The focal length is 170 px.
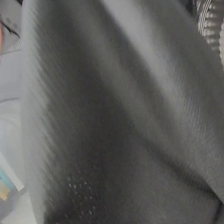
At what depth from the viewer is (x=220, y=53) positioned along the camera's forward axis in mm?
393

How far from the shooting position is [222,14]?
344 mm

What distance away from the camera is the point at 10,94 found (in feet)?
0.908

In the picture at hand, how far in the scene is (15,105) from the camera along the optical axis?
0.896 ft

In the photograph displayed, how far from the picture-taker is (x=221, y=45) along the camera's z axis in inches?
15.02

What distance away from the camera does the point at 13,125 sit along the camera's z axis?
26.9 cm
